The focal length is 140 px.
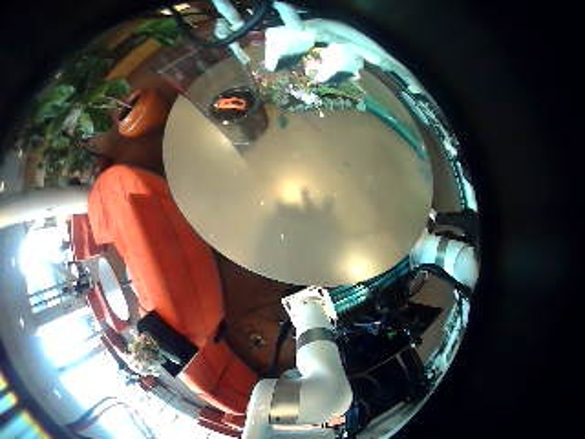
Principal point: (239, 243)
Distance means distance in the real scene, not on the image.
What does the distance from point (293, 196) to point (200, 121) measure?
0.350m

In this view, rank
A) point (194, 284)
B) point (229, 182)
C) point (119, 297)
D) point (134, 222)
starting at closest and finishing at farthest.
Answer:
point (229, 182)
point (134, 222)
point (194, 284)
point (119, 297)

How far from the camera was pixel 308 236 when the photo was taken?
0.925 feet

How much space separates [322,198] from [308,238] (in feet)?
0.309

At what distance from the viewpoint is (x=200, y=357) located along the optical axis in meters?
0.961

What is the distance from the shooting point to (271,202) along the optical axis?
0.968ft

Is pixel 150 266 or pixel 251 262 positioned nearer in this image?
pixel 251 262

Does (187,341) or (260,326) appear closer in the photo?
(187,341)

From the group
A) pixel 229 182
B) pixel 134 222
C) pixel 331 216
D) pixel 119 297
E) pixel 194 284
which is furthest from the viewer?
pixel 119 297

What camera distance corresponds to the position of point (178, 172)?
0.362m

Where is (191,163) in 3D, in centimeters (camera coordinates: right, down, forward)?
(-13.1, -22.8, 34.3)

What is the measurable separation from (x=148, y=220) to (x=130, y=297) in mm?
1280

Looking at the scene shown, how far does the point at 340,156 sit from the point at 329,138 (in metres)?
0.050

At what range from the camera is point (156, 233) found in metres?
0.710

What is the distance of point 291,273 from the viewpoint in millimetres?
307

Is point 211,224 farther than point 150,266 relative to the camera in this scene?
No

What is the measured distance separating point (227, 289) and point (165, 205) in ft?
2.780

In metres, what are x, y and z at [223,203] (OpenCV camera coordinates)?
(-0.033, -0.100, 0.333)

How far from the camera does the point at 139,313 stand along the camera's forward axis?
1282mm

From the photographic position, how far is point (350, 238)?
24.9 cm

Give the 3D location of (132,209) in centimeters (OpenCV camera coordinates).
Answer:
(-59.3, -19.5, 64.6)

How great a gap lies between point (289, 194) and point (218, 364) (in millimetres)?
1573

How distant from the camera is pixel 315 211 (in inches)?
10.51
